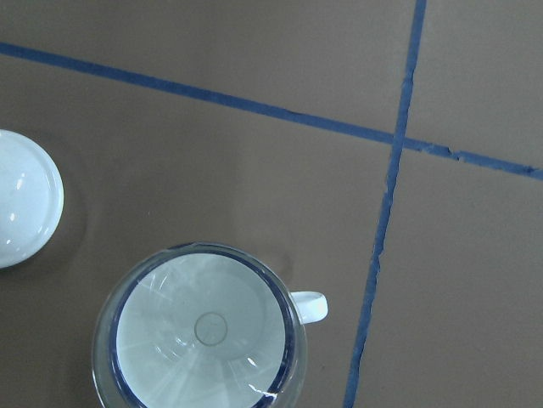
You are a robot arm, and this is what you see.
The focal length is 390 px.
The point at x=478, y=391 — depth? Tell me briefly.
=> Around 344 millimeters.
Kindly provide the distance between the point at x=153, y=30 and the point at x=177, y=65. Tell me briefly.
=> Around 38 millimeters, point to point.
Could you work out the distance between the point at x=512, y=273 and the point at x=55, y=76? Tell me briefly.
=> Roughly 435 millimeters in a straight line.
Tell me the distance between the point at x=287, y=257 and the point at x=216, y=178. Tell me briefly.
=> Best guess: 91 millimeters.
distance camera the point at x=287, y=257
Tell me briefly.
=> Approximately 338 millimeters.
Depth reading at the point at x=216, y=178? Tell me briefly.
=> Depth: 337 millimeters.
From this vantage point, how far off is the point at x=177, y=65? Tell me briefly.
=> The camera is 341 millimeters from the point at x=177, y=65.
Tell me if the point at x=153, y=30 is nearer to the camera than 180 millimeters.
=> no
